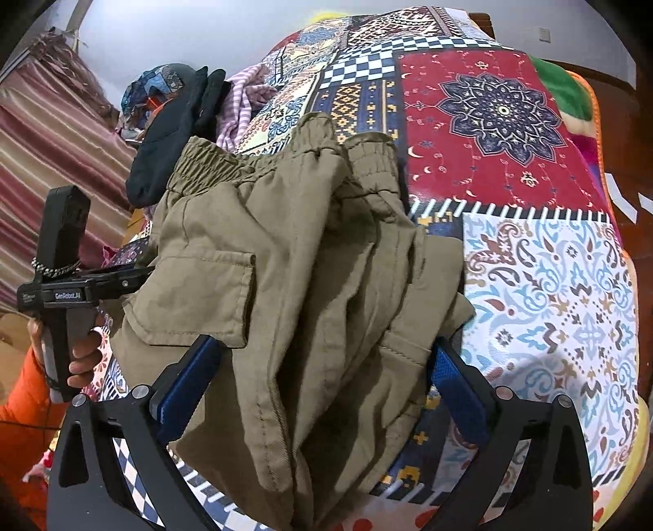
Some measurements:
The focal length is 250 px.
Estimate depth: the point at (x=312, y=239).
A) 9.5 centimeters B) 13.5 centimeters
A) 9.5 centimeters

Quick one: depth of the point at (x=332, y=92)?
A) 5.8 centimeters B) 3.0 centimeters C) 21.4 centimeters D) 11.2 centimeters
C) 21.4 centimeters

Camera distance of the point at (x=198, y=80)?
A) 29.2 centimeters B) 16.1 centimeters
A) 29.2 centimeters

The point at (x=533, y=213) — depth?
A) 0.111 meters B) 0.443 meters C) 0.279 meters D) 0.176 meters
A) 0.111 meters

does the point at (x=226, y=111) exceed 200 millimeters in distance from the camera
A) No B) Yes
B) Yes

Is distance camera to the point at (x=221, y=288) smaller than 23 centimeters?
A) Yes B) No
A) Yes

